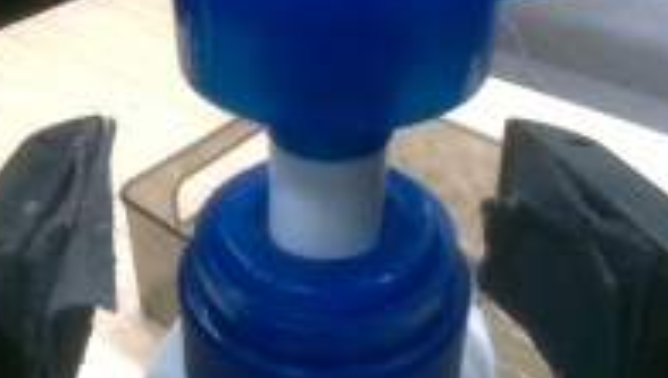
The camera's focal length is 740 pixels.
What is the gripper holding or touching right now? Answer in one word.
Nothing
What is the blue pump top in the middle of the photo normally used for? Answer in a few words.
Dispensing liquid
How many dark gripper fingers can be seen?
There are two dark gripper fingers in view.
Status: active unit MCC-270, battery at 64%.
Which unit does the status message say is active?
The active unit is MCC-270.
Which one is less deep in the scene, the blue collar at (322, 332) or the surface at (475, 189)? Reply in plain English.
The blue collar at (322, 332) is nearer the lens.
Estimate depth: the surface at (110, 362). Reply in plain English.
It's about 349 mm away.
